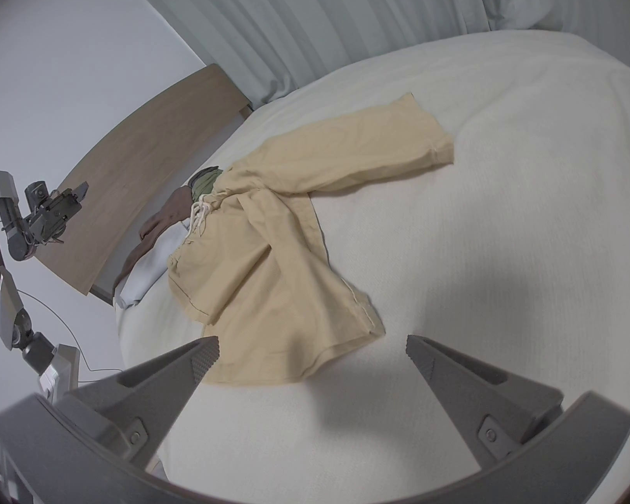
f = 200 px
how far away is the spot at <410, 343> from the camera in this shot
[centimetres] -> Approximately 9.1 cm.
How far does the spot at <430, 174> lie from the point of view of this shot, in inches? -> Approximately 6.5 in.
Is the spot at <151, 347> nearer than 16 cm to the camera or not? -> Nope.
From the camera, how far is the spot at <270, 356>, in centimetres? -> Approximately 15.1 cm.
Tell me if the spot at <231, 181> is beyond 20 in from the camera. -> Nope.
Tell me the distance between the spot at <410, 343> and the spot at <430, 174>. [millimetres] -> Approximately 152 mm.
